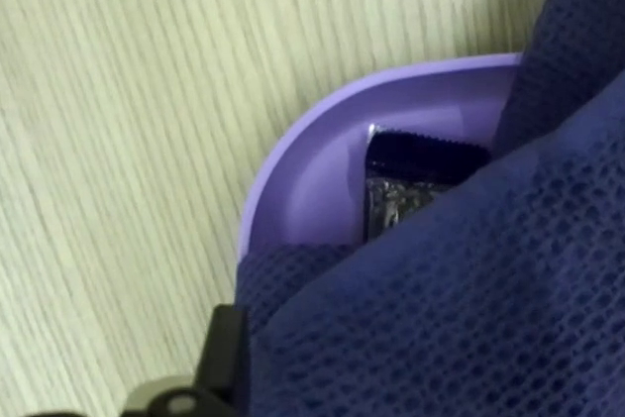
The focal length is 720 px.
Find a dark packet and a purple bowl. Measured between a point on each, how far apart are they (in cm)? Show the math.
Dark packet: at (417, 164), depth ≈ 24.5 cm
Purple bowl: at (431, 98), depth ≈ 24.8 cm
Gap in the image plane ≈ 2.4 cm
Depth gap = 24.8 - 24.5 = 0.3 cm
Straight-line distance = sqrt(gap in the image plane^2 + depth gap^2) = sqrt(2.4^2 + 0.3^2) = 2.4 cm
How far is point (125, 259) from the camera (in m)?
0.259
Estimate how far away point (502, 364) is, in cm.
18.4
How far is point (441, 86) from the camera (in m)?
0.238
